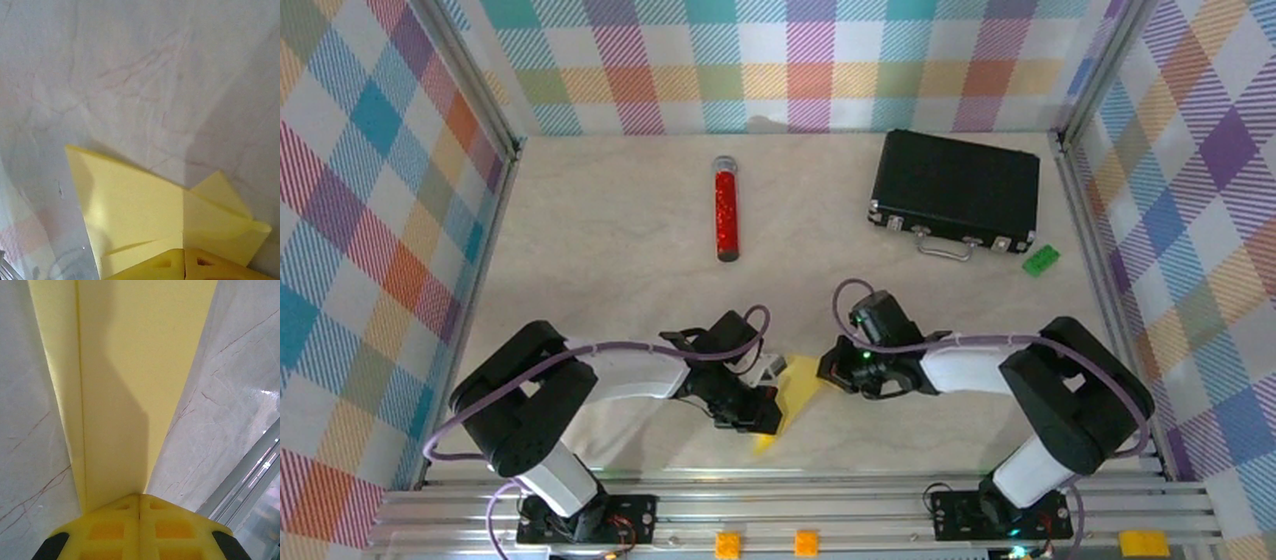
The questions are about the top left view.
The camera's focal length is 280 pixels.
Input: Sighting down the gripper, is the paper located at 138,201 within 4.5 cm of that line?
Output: yes
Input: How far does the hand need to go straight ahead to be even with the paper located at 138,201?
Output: 1.6 cm
